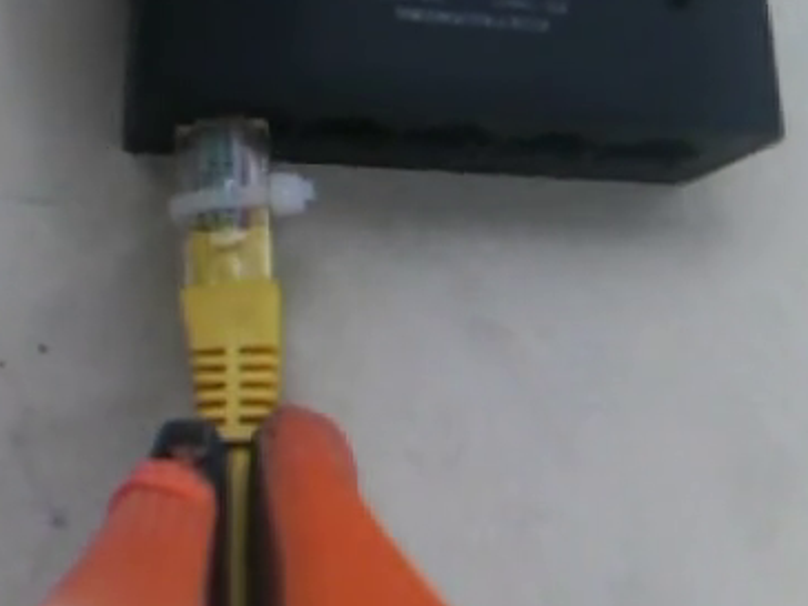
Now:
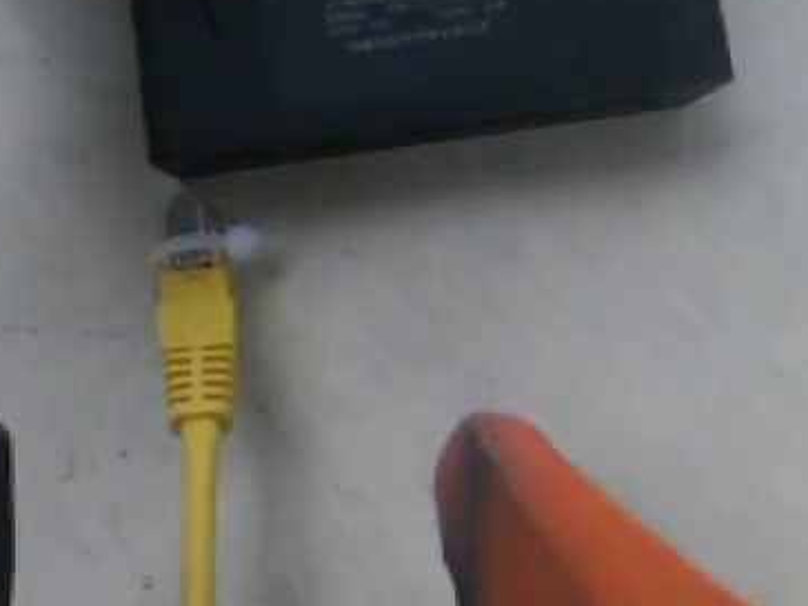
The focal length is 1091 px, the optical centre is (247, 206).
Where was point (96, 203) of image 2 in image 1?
[39, 39]
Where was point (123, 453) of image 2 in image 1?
[41, 348]
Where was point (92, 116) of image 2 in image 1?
out of view
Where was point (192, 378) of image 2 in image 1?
moved
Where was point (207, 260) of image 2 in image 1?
moved
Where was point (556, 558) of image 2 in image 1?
on the gripper
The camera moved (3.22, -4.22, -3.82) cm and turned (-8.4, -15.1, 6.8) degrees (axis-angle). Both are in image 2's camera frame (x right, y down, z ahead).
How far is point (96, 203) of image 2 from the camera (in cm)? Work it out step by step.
Match in image 1: (39, 39)
Lens distortion: small
Without the rotation = (39, 39) rotated by (8.4, 15.1, -6.8) degrees = (299, -116)
Shift in y = -116 − 203 = -319 px
Pixels from centre = -116 − 206 = -322 px
Depth = (focal length × move down − pixels from centre × move ahead) ÷ shift = (1091 × (-4.22) − (-322) × (-3.82)) ÷ (-319) = (-4604.02 − 1230.04) ÷ (-319) = -5834.06 ÷ (-319) = 18.3 cm
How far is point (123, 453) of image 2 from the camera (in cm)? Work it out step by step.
Match in image 1: (41, 348)
Lens distortion: small
Without the rotation = (41, 348) rotated by (8.4, 15.1, -6.8) degrees = (340, 192)
Shift in y = 192 − 453 = -261 px
Pixels from centre = 192 − 206 = -14 px
Depth = (focal length × move down − pixels from centre × move ahead) ÷ shift = (1091 × (-4.22) − (-14) × (-3.82)) ÷ (-261) = (-4604.02 − 53.48) ÷ (-261) = -4657.5 ÷ (-261) = 17.8 cm
